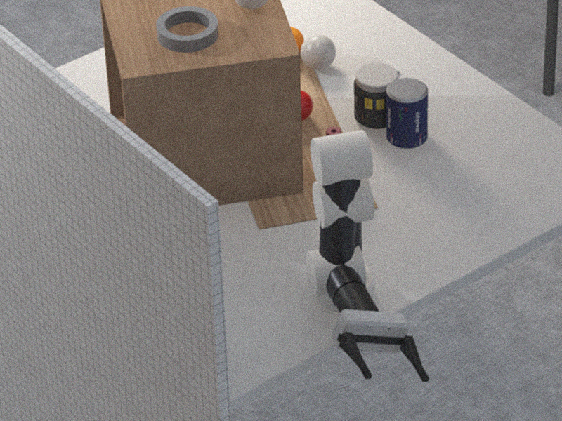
Question: Relative to the camera, is the spot at pixel (170, 259) nearer than the spot at pixel (311, 128)?
Answer: Yes.

Question: Relative to the camera, is the ball located at (318, 52) nearer than the spot at pixel (356, 344)?
Answer: No.

Question: Relative to the camera, is the spot at pixel (277, 114) nearer than the spot at pixel (57, 50)?
Answer: Yes.

Question: Let me know the depth of the jar located at (372, 94). Give it in metres.
Answer: Depth: 4.18 metres.

Question: Compute the depth of the spot at pixel (361, 165) in camera coordinates. Give it in metres.
Answer: I'd estimate 3.67 metres.

Question: What's the length of the vector from the jar located at (372, 94) to the ball located at (318, 52)? Give it in metres.
Answer: Best guess: 0.20 metres.

Question: Give me the depth of the can located at (407, 113). Give it in metres.
Answer: It's roughly 4.12 metres from the lens.

Question: What depth does the camera see the spot at pixel (260, 317) at? Give it in metres.
Answer: The spot at pixel (260, 317) sits about 3.83 metres away.

